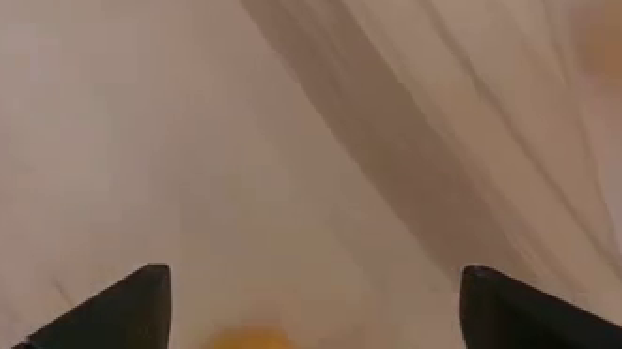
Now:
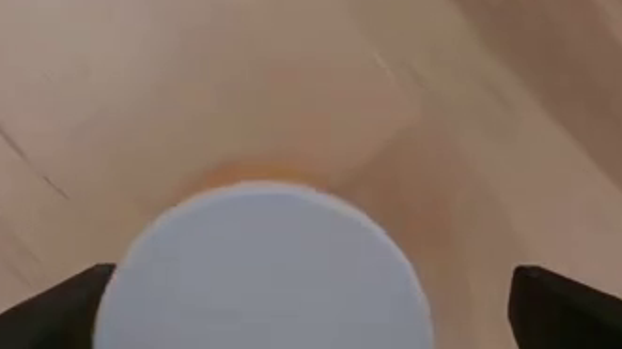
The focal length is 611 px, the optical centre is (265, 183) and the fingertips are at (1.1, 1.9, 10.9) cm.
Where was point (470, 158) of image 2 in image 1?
[414, 330]
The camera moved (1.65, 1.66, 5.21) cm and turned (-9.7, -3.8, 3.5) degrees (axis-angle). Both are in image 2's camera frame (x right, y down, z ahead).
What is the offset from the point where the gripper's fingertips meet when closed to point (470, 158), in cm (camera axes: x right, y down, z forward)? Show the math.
Same point in image 1: (414, 330)
Lens distortion: small
With the camera's turn undone = (414, 330) rotated by (9.7, 3.8, -3.5) degrees = (459, 215)
Disparity in y = 215 - 158 = 57 px
Pixels from centre = 215 - 183 = 32 px
Depth = (focal length · move down - pixels from centre · move ahead) / disparity = (611 · 1.66 - 32 · 5.21) / 57 = (1014.26 - 166.72) / 57 = 847.54 / 57 = 14.9 cm
Right of the camera = (x - centre x) · depth / focal length = (470 - 265) · 14.9 / 611 = 5.0 cm
Down from the camera = (y - centre y) · depth / focal length = (158 - 183) · 14.9 / 611 = -0.6 cm
Offset = (right, down, depth) - fingertips = (5.0, -0.6, 14.9) - (1.1, 1.9, 10.9) = (3.9, -2.5, 4.0) cm
Would the fingertips close on that exact spot? no
